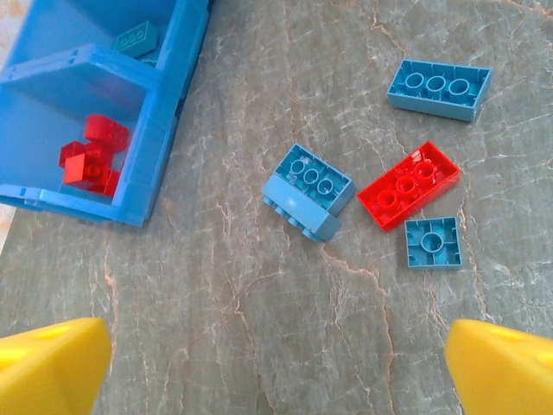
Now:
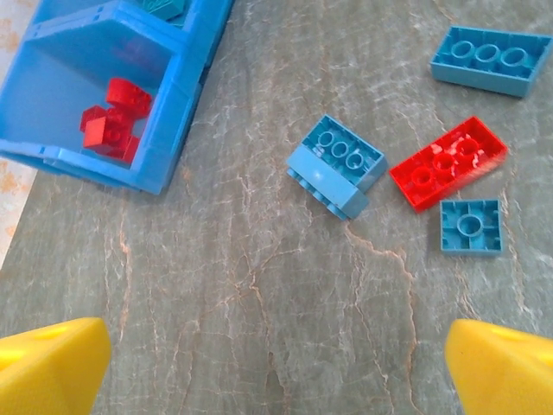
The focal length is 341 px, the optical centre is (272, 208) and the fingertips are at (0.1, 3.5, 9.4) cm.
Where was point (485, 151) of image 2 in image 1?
[441, 172]
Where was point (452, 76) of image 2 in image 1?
[407, 104]
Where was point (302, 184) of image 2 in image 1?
[278, 211]
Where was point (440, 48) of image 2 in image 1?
[394, 80]
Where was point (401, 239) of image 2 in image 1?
[373, 257]
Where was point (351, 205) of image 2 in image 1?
[324, 228]
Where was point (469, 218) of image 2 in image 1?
[431, 235]
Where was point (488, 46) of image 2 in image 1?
[437, 77]
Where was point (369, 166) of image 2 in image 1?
[339, 190]
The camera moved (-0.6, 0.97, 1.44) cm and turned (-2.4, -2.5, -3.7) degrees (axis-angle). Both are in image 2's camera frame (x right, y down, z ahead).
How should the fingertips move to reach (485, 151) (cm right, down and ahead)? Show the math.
Same point in image 1: (441, 172)
Lens distortion: small
Corrected for the turn = (441, 172) rotated by (2.4, 2.5, 3.7) degrees = (463, 168)
Parallax in x = 463 - 485 = -22 px
Pixels from centre = 463 - 272 = 191 px
Depth = (focal length · move right - pixels from centre · move ahead) / parallax = (341 · (-0.6) - 191 · 1.44) / (-22) = (-204.6 - 275.04) / (-22) = -479.64 / (-22) = 21.8 cm
Right of the camera ≈ 13.8 cm
Down from the camera ≈ -3.7 cm
From the fingertips = (right, down, depth) - fingertips = (13.8, -3.7, 21.8) - (0.1, 3.5, 9.4) = (13.7, -7.2, 12.4) cm
Would the fingertips close on that exact spot? no
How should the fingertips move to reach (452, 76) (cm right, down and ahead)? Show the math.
Same point in image 1: (407, 104)
Lens distortion: small
Corrected for the turn = (407, 104) rotated by (2.4, 2.5, 3.7) degrees = (434, 96)
Parallax in y = 96 - 76 = 20 px
Pixels from centre = 96 - 208 = -112 px
Depth = (focal length · move down - pixels from centre · move ahead) / parallax = (341 · 0.97 - (-112) · 1.44) / 20 = (330.77 - (-161.28)) / 20 = 492.05 / 20 = 24.6 cm
Right of the camera = (x - centre x) · depth / focal length = (452 - 272) · 24.6 / 341 = 13.0 cm
Down from the camera = (y - centre y) · depth / focal length = (76 - 208) · 24.6 / 341 = -9.5 cm
From the fingertips = (right, down, depth) - fingertips = (13.0, -9.5, 24.6) - (0.1, 3.5, 9.4) = (12.9, -13.0, 15.2) cm
Would the fingertips close on that exact spot? no
